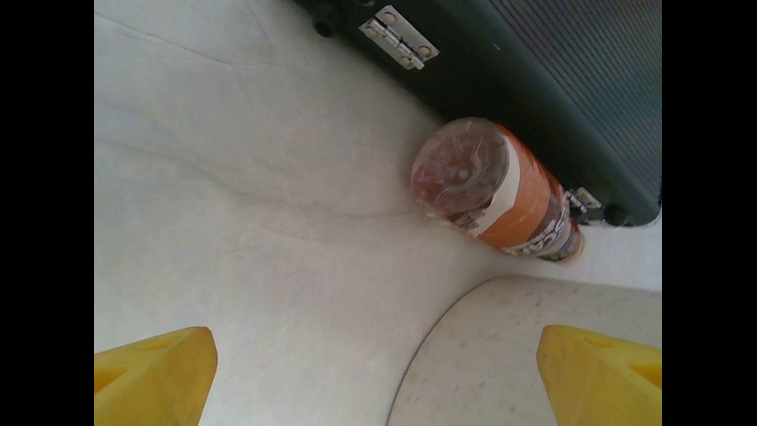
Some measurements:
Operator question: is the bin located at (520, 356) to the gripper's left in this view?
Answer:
no
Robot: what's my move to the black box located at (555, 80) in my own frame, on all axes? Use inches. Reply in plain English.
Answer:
Estimate: 3.4 inches right, 2.3 inches up and 4.2 inches forward.
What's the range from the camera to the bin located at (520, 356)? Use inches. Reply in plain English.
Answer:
Depth: 6.8 inches.
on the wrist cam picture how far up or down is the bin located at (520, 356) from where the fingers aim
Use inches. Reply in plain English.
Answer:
2.6 inches down.
